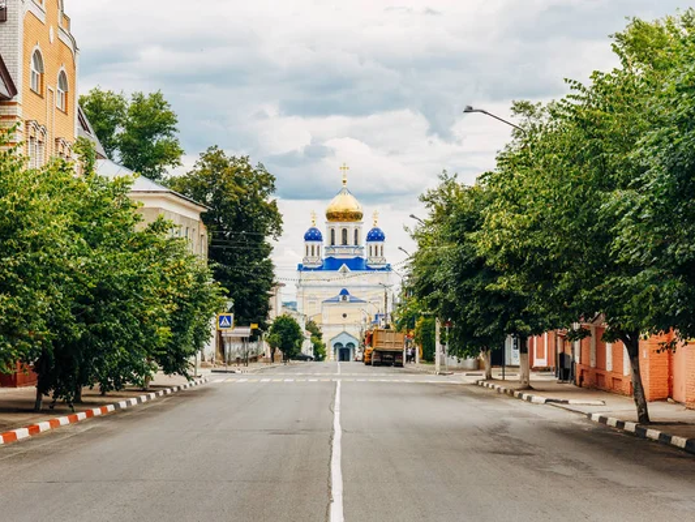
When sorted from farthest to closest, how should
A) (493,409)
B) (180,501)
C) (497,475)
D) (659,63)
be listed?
(493,409) > (659,63) > (497,475) > (180,501)

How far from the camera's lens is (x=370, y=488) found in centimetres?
1233

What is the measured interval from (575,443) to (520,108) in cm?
2163

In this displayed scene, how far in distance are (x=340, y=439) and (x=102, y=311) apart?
785 cm

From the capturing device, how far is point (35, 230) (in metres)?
17.5

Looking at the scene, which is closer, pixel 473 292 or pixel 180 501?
pixel 180 501

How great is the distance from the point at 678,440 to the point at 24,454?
10.8 metres

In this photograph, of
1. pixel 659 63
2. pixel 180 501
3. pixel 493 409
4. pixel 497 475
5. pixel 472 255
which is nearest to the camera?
pixel 180 501

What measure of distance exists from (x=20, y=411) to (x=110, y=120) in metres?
49.0

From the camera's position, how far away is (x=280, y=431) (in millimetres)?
20062

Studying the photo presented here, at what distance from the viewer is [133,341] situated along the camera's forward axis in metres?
26.2

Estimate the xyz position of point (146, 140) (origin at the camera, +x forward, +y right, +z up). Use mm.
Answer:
(72555, -13233, 7948)

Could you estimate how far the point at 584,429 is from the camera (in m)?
22.2

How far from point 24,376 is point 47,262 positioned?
1942 centimetres

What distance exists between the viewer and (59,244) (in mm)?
18669

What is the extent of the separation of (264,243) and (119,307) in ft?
163

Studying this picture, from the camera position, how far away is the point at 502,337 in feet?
129

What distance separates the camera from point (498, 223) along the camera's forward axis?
26.8 meters

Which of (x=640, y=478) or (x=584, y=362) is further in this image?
(x=584, y=362)

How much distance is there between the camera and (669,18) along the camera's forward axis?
19238mm

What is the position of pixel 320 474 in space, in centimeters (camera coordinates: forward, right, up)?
(1359, -34, -263)

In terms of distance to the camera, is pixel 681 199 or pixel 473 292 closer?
pixel 681 199

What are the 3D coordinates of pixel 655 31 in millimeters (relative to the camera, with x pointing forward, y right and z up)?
(22973, 6419, 4773)
